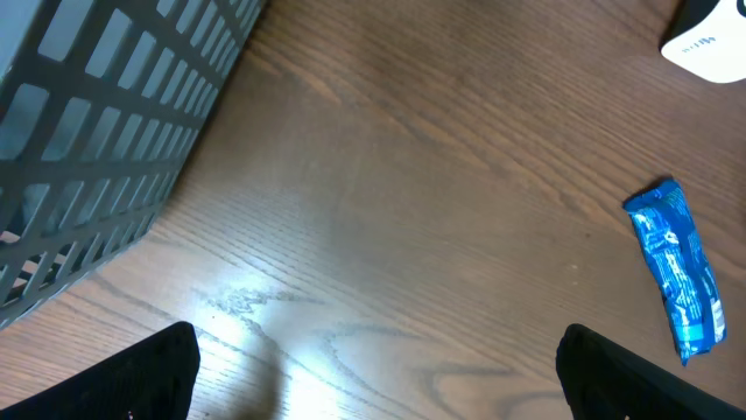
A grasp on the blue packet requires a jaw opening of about 0.055 meters.
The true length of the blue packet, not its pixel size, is 0.188 meters.
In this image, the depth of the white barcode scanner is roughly 0.358 meters.
